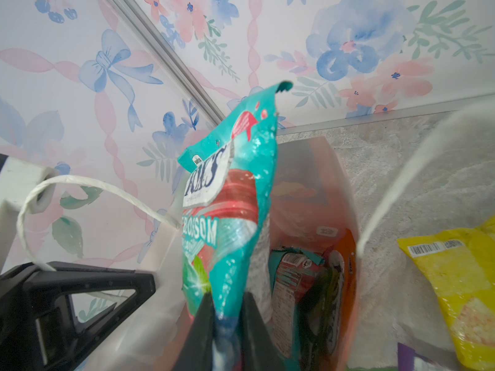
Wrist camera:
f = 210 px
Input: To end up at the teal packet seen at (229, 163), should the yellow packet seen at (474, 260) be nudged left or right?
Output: left
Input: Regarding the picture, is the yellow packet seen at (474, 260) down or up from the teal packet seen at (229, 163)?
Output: down
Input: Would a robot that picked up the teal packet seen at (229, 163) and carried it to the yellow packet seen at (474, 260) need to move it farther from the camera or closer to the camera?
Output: farther
